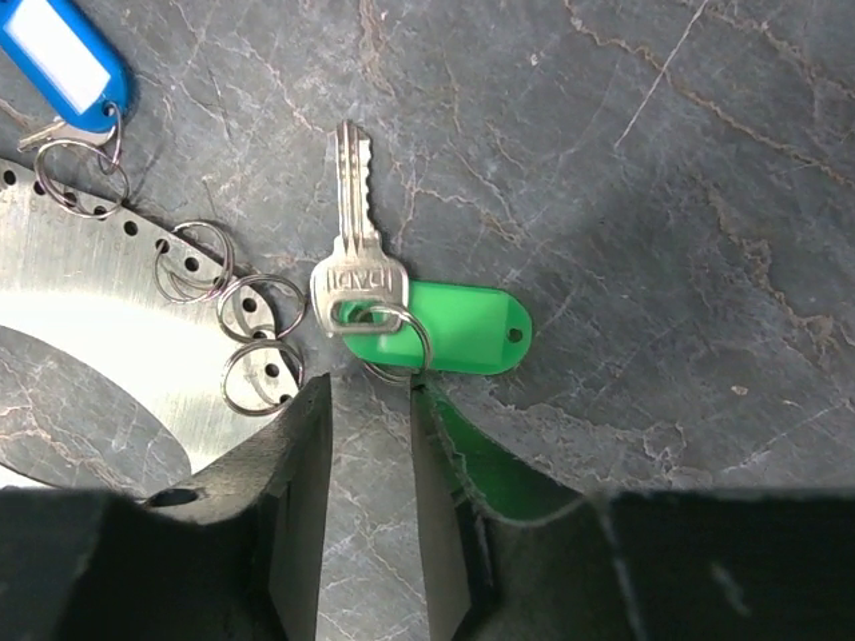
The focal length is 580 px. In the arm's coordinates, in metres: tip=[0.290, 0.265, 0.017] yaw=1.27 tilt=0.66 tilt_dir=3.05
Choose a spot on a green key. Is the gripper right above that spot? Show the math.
Green key: pixel (441, 327)
Where the gripper would land: (376, 376)
Gap right in the image ~ 0.018 m
Gap up in the image ~ 0.016 m
Image right, in the arm's axes = (cos(yaw), sin(yaw)) = (cos(1.27), sin(1.27)) = (0.296, 0.955)
Image up, in the arm's axes = (-sin(yaw), cos(yaw)) = (-0.955, 0.296)
Move = gap right * image right + gap up * image up = 0.018 * (0.296, 0.955) + 0.016 * (-0.955, 0.296) = (-0.010, 0.022) m
New position = tip + move = (0.290, 0.265) + (-0.010, 0.022) = (0.280, 0.287) m
Length of the move = sqrt((-0.010)**2 + 0.022**2) = 0.024 m
Lined up (within 0.02 m)? 0.024 >= 0.02, so no
